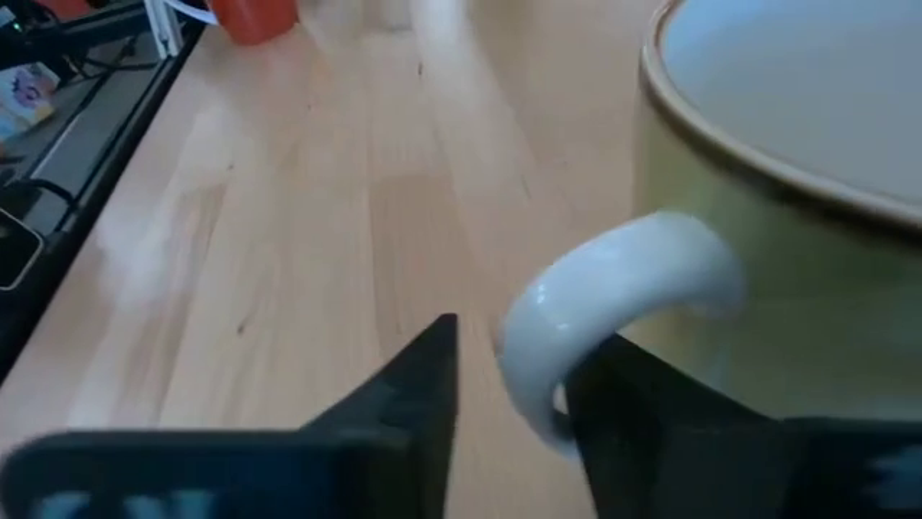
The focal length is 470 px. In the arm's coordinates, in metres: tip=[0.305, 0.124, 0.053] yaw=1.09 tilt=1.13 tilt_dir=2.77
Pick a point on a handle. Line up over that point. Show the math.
Handle: at (576, 309)
Going straight down, the gripper lands at: (540, 453)
Error right in the image ≈ 0.015 m
Error up in the image ≈ -0.016 m, after correcting for the viewing angle (in raw pixels, the point is above the landing spot)
Image right, in the arm's axes = (cos(yaw), sin(yaw)) = (cos(1.09), sin(1.09)) = (0.462, 0.887)
Image up, in the arm's axes = (-sin(yaw), cos(yaw)) = (-0.887, 0.462)
Move = error right · image right + error up · image up = 0.015 · (0.462, 0.887) + (-0.016) · (-0.887, 0.462) = (0.021, 0.006) m
Goal = tip + move = (0.305, 0.124) + (0.021, 0.006) = (0.326, 0.130) m
Length of the move = √(0.021² + 0.006²) = 0.022 m
Already lined up (within 0.02 m)? 0.022 ≥ 0.02, so no
